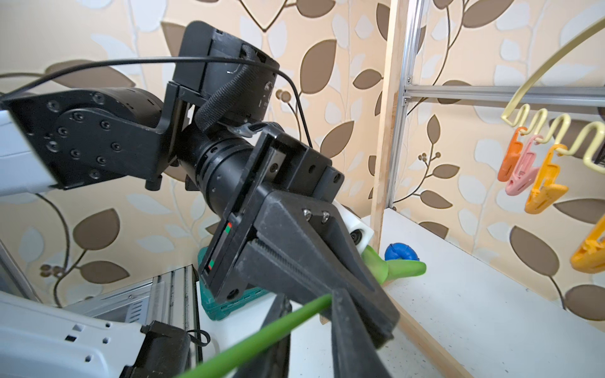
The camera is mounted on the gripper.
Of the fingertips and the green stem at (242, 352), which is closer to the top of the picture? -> The fingertips are nearer the top of the picture than the green stem at (242, 352).
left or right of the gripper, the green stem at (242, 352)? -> Easy: left.
